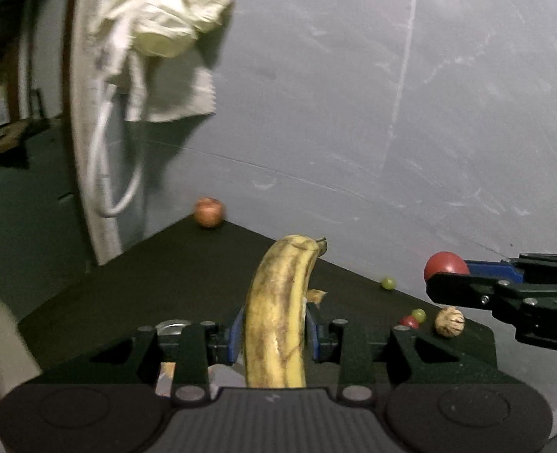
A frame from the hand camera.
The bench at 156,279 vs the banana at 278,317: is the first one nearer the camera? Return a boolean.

false

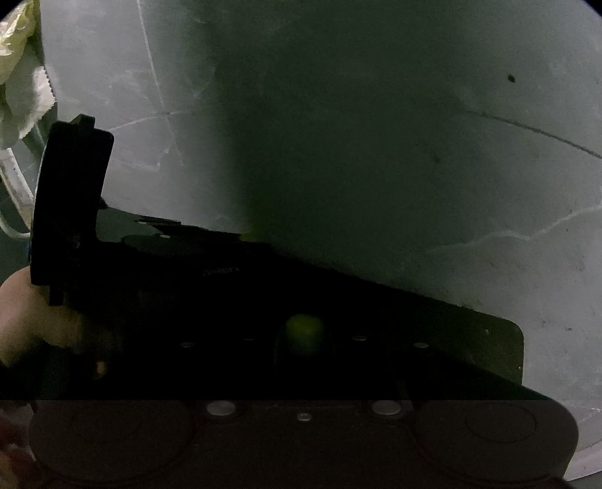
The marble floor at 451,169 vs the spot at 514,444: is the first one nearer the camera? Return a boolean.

false

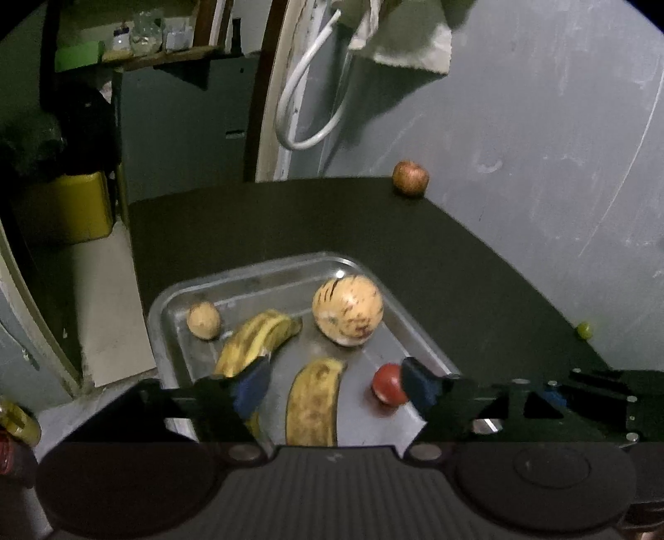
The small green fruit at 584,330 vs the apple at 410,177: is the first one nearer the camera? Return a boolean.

true

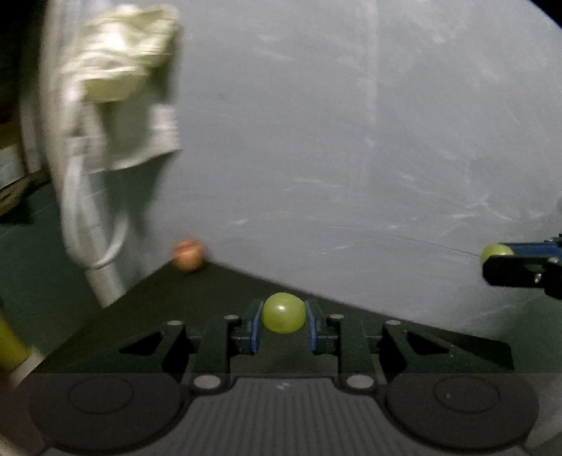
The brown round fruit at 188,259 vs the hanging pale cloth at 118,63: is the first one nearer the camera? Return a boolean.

false

